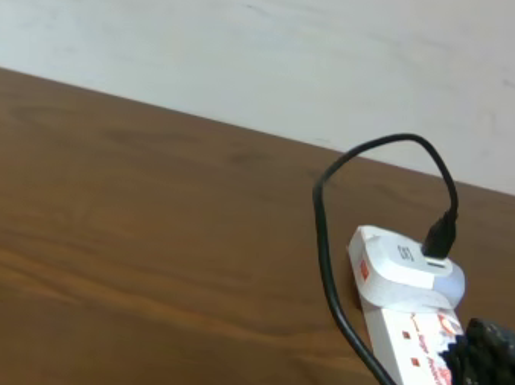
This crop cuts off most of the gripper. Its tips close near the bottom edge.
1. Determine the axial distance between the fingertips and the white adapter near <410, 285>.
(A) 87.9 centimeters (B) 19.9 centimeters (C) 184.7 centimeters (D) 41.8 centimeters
B
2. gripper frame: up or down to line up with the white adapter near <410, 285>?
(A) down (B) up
A
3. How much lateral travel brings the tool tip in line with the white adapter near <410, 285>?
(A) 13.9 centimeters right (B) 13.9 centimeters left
A
